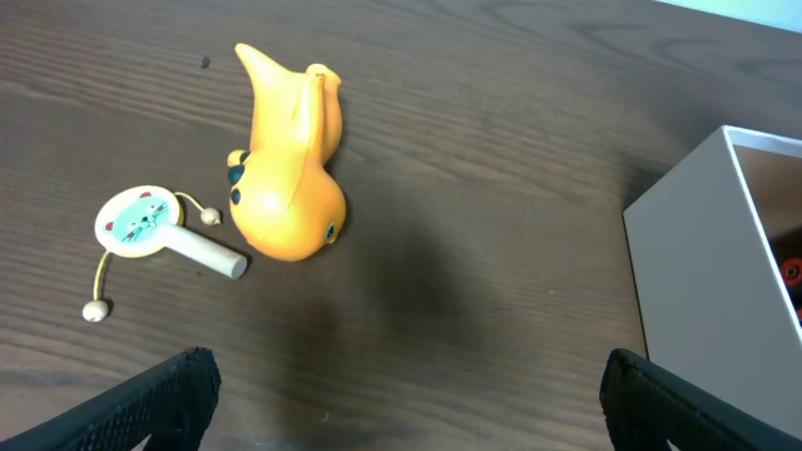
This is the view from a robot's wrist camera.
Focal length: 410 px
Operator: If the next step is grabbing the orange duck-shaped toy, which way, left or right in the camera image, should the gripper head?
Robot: left
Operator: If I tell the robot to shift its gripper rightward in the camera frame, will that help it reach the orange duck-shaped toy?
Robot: no
